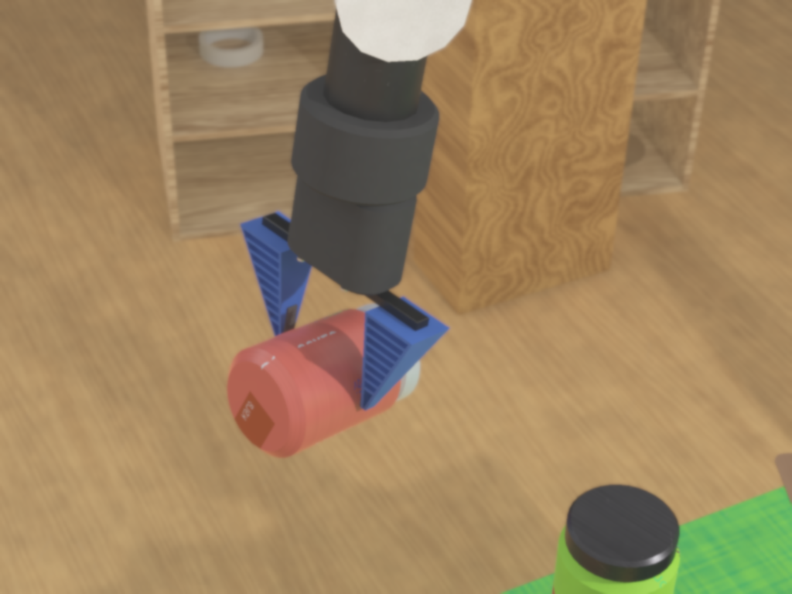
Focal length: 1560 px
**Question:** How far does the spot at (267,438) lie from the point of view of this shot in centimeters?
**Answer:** About 84 cm.

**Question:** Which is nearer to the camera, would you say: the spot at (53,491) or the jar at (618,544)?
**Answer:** The jar at (618,544).

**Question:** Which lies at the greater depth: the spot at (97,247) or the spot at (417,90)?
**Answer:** The spot at (97,247).

